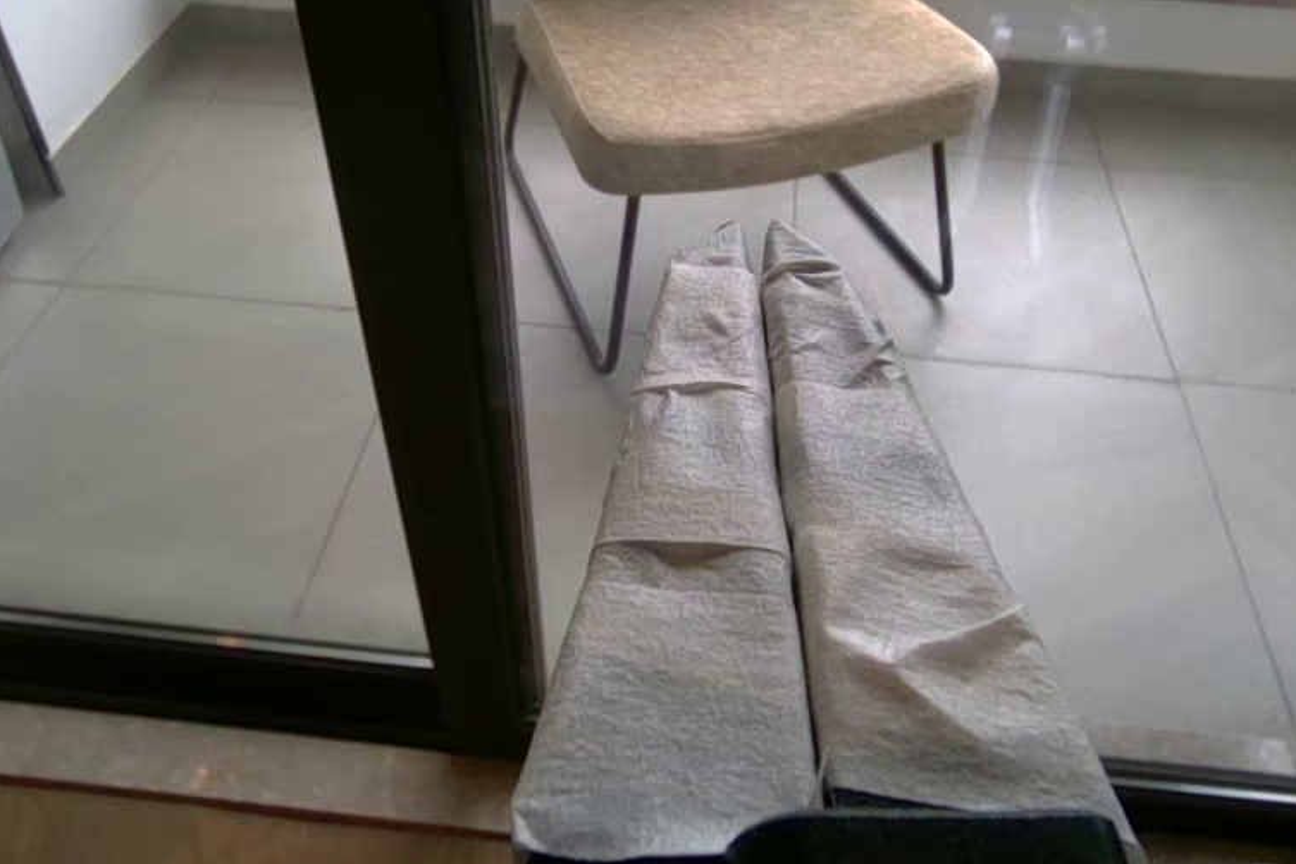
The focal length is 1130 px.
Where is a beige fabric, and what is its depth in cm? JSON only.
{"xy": [768, 71], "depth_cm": 160.3}
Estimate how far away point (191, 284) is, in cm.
185.2
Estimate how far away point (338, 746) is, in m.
1.252
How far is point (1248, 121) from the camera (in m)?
2.164
